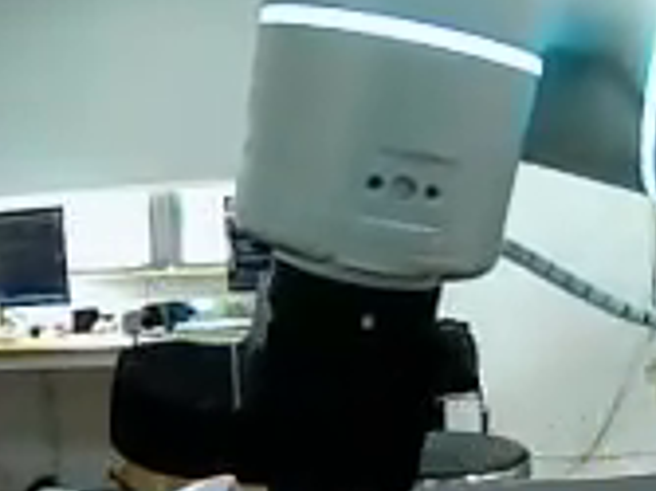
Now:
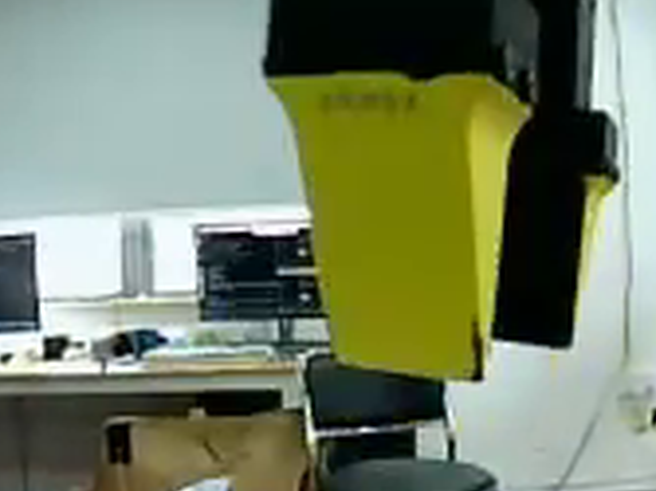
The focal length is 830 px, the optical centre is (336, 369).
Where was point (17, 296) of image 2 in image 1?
[46, 269]
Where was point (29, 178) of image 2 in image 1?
[57, 152]
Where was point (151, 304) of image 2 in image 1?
[180, 275]
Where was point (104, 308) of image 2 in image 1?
[133, 280]
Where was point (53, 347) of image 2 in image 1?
[82, 320]
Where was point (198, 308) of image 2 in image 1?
[227, 279]
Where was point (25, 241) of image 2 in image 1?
[53, 215]
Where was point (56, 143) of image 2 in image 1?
[84, 116]
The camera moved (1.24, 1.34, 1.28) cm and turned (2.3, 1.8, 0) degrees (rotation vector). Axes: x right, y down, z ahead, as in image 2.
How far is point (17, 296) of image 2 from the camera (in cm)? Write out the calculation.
Same point in image 1: (46, 269)
Lens distortion: too large to triangulate
Depth by eye: about 273.5 cm
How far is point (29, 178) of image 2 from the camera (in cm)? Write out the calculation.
Same point in image 1: (57, 152)
Lens distortion: too large to triangulate
Depth by eye: about 289.7 cm
